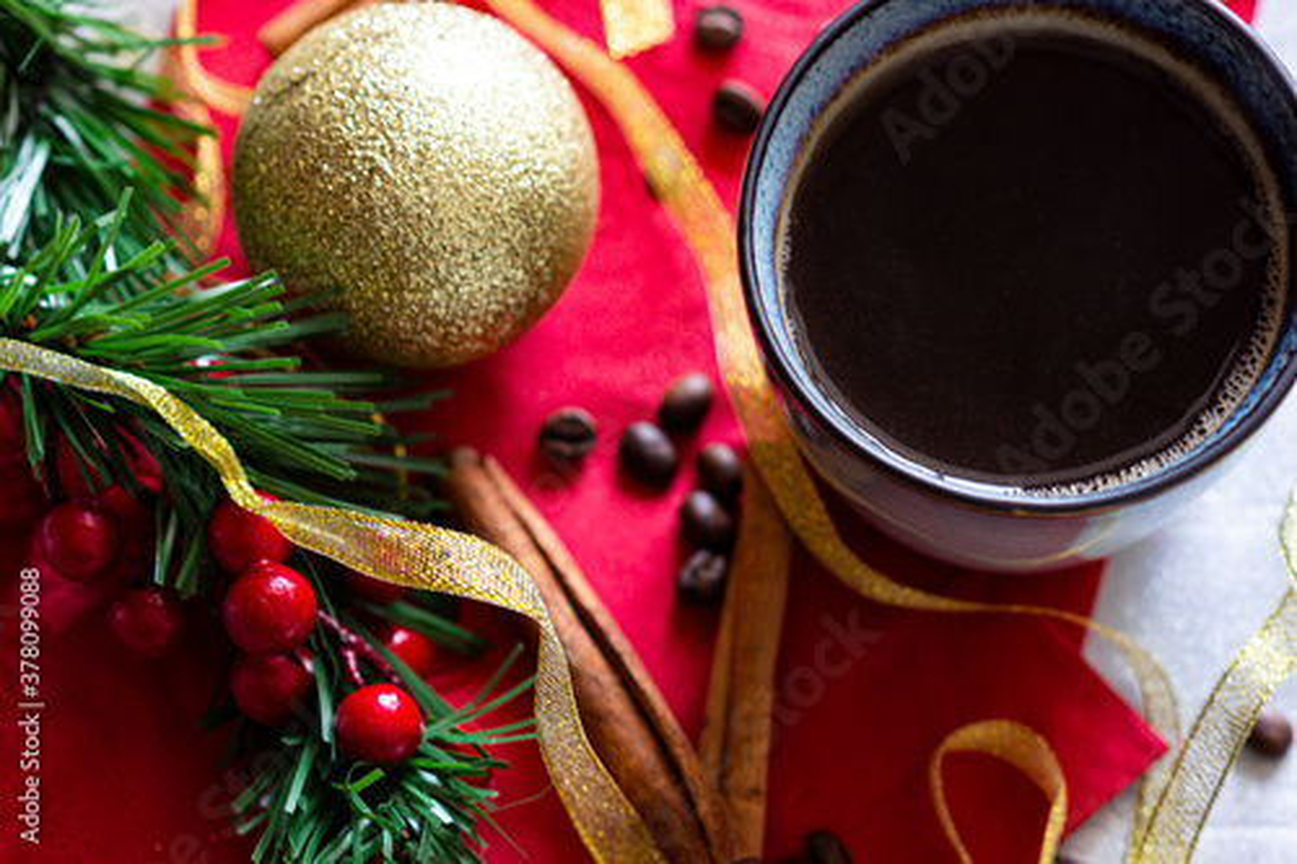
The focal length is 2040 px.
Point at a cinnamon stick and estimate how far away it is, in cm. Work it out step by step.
Position in the image: (600, 673)
Edges: (460, 450), (719, 860)
Size in the image = √((719 - 460)² + (860 - 450)²) = 485 px
Real size ≈ 8.0 cm
Distance = focal length · real size / size in the image = 2040 · 8.0 / 485 = 33.6 cm
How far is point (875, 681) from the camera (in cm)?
34.2
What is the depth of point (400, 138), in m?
0.318
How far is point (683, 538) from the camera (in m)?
0.351
